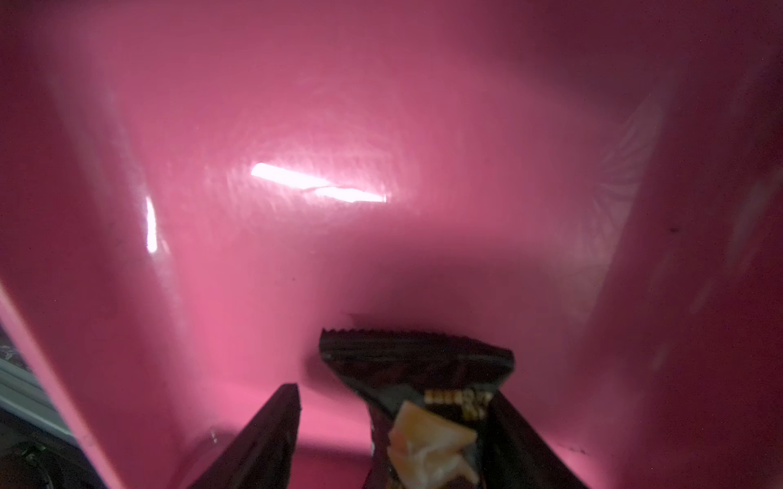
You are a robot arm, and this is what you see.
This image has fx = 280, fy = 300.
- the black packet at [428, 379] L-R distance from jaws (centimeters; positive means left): -1
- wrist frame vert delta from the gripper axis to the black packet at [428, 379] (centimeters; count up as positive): 2
